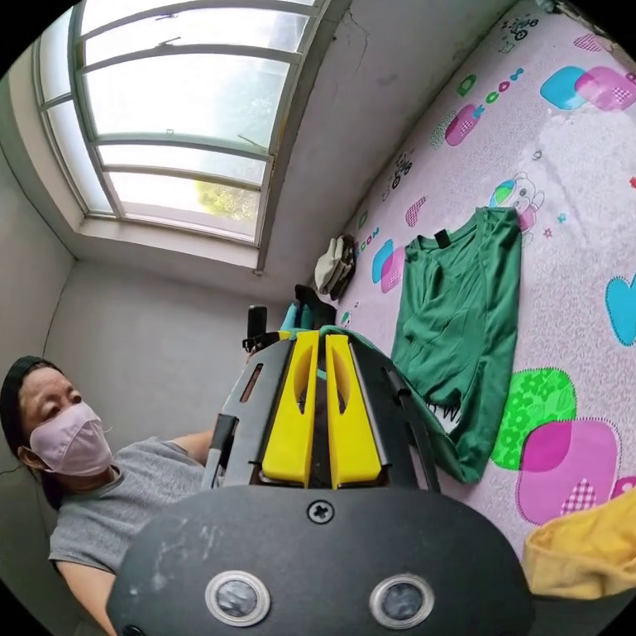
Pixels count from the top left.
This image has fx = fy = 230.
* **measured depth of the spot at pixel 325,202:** 1.17 metres
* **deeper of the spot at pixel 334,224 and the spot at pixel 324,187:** the spot at pixel 334,224
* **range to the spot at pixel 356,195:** 1.10 metres
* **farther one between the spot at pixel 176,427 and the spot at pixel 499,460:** the spot at pixel 176,427
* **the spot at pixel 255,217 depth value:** 1.69 metres
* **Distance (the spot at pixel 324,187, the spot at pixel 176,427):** 2.34 metres
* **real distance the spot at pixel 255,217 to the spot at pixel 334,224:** 0.74 metres
